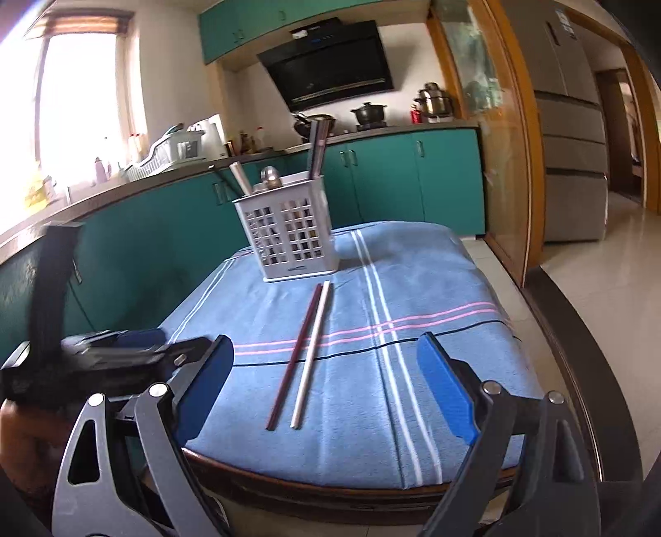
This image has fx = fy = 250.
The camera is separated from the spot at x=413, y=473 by 11.9cm.
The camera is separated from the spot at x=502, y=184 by 105.4cm.
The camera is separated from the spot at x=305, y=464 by 14.5cm.
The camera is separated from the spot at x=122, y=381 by 9.4cm.
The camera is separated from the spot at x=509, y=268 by 108.0cm.
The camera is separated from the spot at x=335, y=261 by 43.3cm.
